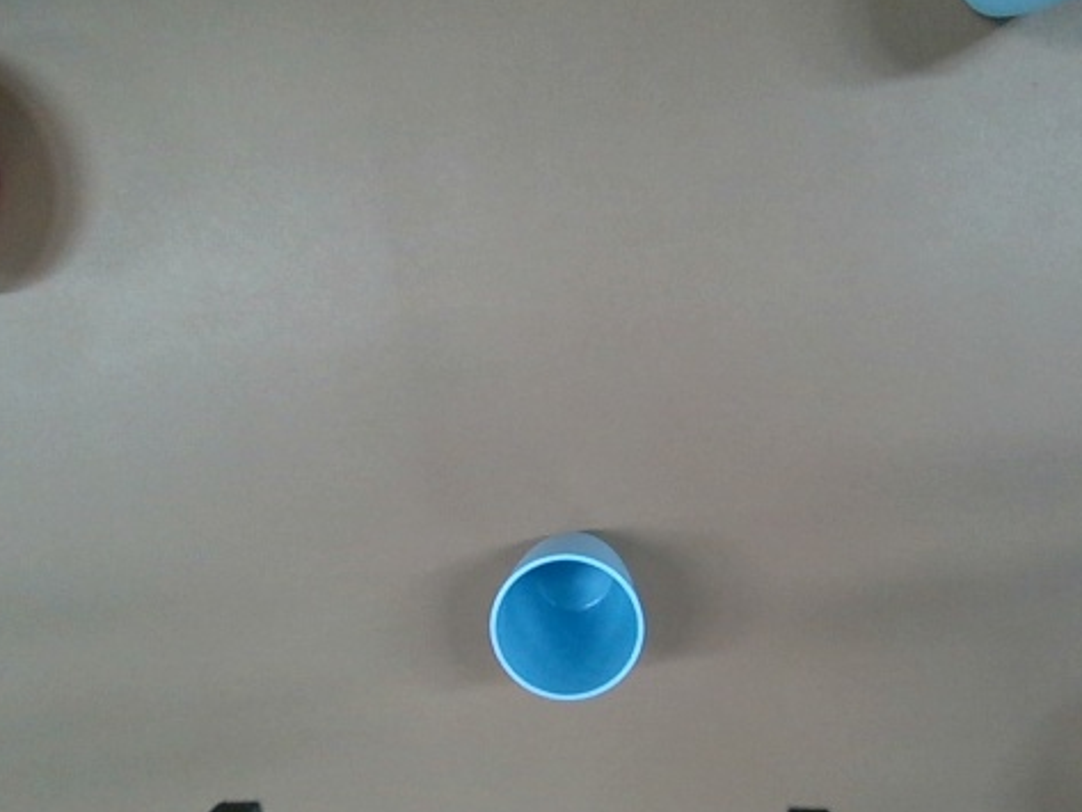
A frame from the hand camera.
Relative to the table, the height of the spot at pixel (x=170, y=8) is 0.000 m.
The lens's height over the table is 0.531 m.
